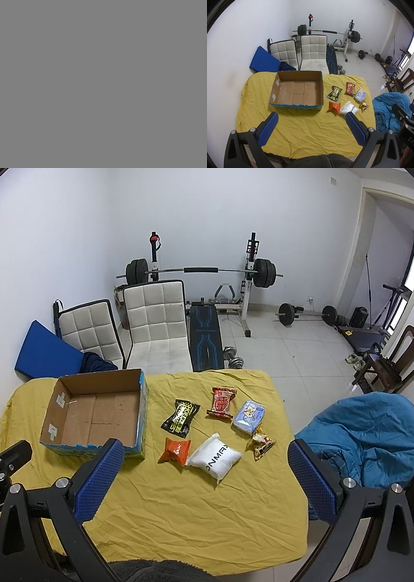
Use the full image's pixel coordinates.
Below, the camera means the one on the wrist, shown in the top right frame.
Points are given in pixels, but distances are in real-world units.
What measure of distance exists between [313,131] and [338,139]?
0.18 metres

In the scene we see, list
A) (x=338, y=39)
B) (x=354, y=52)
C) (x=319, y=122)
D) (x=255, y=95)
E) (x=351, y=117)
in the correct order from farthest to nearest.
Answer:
1. (x=354, y=52)
2. (x=338, y=39)
3. (x=255, y=95)
4. (x=319, y=122)
5. (x=351, y=117)

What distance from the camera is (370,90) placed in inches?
56.51

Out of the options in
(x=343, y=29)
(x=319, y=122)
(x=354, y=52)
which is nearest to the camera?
(x=319, y=122)

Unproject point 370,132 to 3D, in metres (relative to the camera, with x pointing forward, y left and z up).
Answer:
(0.057, -0.063, -0.050)

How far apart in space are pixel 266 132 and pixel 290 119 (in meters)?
0.46

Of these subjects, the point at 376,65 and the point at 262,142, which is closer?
the point at 262,142

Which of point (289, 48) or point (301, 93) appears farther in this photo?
point (289, 48)

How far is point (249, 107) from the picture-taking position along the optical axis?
514mm

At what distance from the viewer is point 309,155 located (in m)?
0.35

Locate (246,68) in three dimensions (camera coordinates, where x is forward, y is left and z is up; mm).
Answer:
(633, 654, 172)

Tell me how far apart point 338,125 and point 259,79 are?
78.3 cm

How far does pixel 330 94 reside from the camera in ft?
1.96

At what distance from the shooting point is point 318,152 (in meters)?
0.36

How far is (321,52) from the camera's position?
48.42 inches

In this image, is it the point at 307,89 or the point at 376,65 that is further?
the point at 376,65

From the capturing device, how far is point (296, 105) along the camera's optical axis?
44.3 cm

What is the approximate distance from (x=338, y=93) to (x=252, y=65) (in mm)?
870

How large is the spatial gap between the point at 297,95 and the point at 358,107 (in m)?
0.47

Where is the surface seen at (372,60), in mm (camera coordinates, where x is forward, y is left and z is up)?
(2118, -2149, 858)

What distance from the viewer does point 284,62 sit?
44.99 inches

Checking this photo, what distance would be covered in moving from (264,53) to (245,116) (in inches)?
28.60

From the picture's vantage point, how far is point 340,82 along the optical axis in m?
0.66
